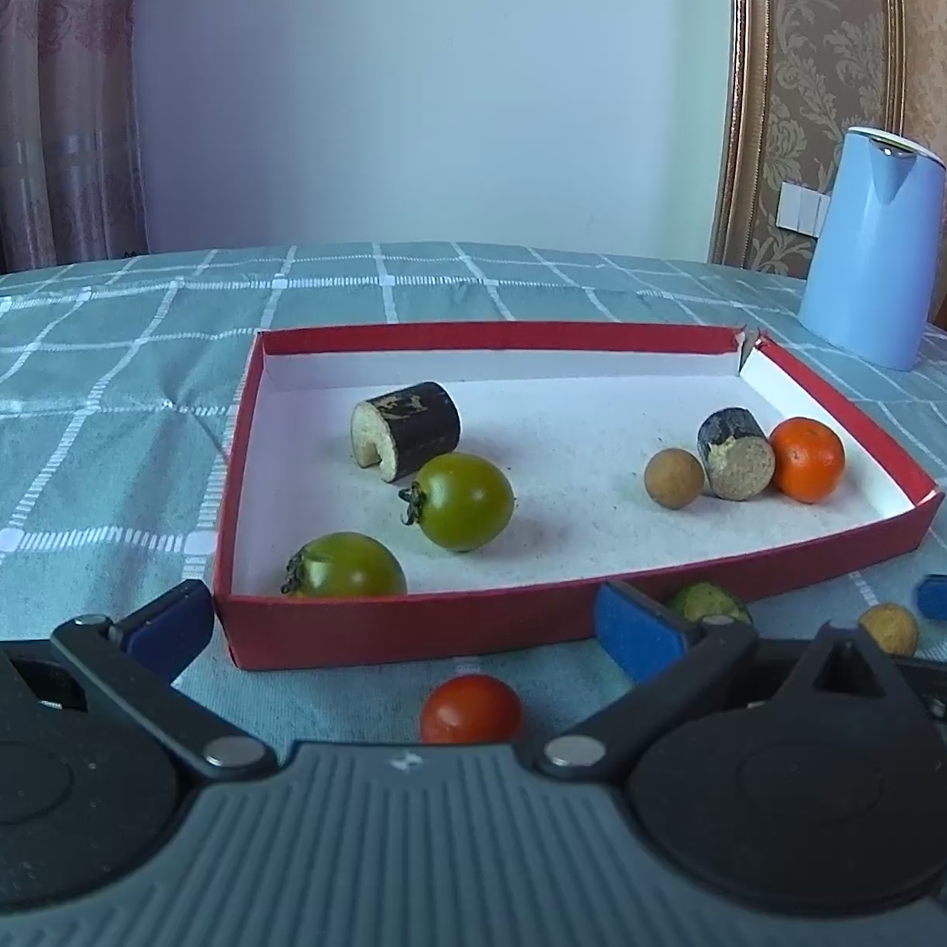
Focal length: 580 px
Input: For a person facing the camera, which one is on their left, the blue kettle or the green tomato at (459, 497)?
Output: the blue kettle
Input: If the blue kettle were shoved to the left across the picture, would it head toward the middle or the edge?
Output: the middle
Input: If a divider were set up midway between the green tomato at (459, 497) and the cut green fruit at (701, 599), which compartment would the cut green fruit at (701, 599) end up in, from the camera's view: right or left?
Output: right
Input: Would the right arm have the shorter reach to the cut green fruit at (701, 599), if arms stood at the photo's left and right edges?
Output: yes
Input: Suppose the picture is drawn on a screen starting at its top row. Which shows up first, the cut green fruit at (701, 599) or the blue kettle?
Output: the blue kettle
